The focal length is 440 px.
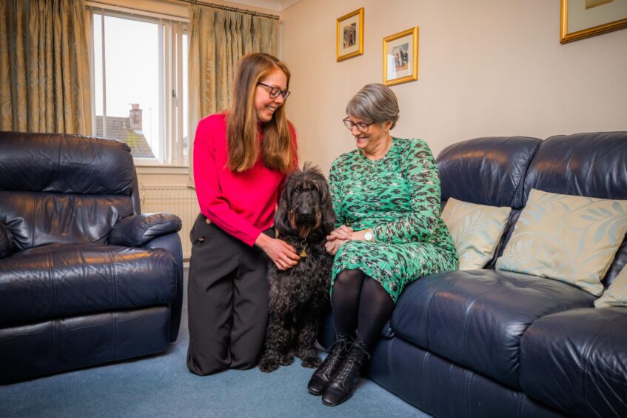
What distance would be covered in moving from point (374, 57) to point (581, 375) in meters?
2.94

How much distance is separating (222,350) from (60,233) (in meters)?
1.31

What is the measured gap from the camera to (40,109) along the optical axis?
3.72 m

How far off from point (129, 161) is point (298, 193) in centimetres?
156

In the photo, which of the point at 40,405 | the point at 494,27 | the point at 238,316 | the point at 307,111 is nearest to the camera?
the point at 40,405

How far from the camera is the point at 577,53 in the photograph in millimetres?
2176

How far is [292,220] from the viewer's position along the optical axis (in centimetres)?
183

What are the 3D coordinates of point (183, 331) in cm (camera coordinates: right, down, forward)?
(-75, 71, 252)

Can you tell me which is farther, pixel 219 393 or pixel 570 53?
pixel 570 53

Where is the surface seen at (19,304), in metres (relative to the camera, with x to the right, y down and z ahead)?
(-1.19, 0.39, 1.77)

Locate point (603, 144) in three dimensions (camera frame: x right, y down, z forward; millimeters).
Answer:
(1184, -261, 1782)

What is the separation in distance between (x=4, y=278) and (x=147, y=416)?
0.82 meters

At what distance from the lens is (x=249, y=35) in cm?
457

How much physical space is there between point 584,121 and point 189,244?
3.60 meters

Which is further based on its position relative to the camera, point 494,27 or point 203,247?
point 494,27

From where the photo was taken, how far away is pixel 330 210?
6.23ft

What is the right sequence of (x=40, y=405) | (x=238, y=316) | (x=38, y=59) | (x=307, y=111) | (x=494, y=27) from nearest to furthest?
1. (x=40, y=405)
2. (x=238, y=316)
3. (x=494, y=27)
4. (x=38, y=59)
5. (x=307, y=111)

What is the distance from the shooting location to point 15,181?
8.41ft

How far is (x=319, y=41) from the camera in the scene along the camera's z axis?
423 centimetres

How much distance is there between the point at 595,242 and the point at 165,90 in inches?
160

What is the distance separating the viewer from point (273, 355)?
77.7 inches

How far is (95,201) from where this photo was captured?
2.72m

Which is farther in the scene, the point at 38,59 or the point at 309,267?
the point at 38,59
